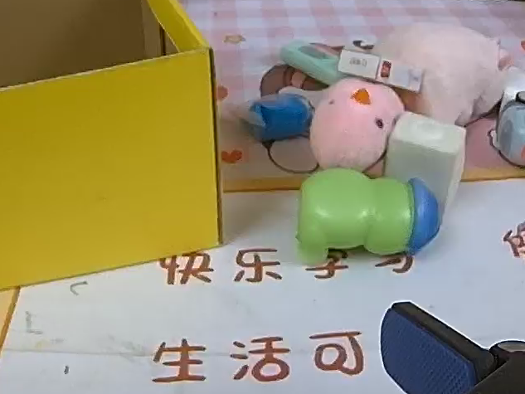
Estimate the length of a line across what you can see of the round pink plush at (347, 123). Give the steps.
Real size ≈ 4.4 cm
Opposite edges: (315, 110), (387, 141)
Size in the image = √((387 − 315)² + (141 − 110)²) = 78 px
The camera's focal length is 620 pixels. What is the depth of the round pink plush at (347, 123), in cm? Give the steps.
Distance = focal length × real size / size in the image = 620 × 4.4 / 78 = 35.0 cm
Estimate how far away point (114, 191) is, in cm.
30.1
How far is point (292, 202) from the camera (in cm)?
36.8
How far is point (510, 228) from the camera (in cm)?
33.1
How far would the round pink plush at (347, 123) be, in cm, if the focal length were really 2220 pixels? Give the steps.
Distance = focal length × real size / size in the image = 2220 × 4.4 / 78 = 125.2 cm
